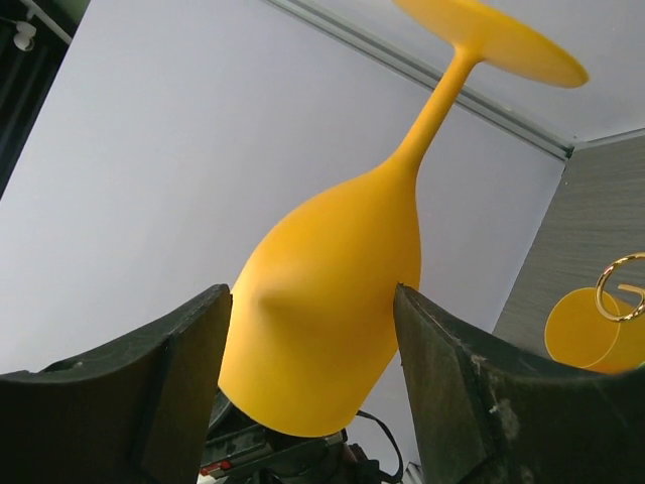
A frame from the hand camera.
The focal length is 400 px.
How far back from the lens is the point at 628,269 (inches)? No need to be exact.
About 21 in.

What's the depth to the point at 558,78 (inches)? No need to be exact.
About 5 in.

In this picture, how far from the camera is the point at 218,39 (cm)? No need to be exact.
About 72 cm.

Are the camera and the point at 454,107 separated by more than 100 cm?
No.

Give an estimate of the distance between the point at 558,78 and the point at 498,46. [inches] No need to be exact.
About 1 in.

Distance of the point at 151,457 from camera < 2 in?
No.

